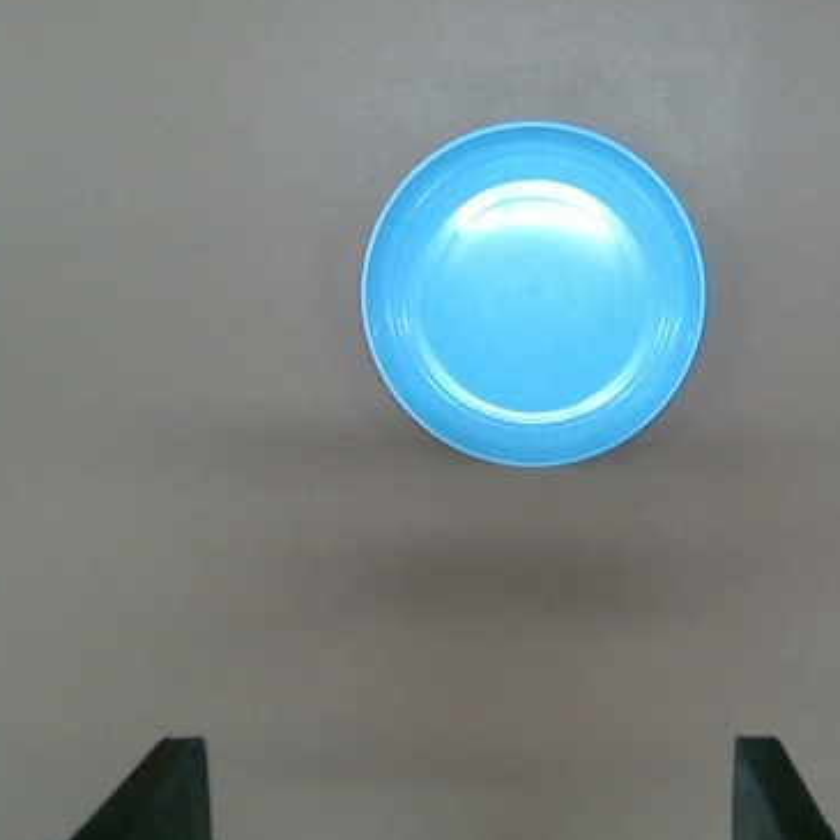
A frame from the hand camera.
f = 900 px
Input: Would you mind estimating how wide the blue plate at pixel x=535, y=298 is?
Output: Approx. 19.9 cm.
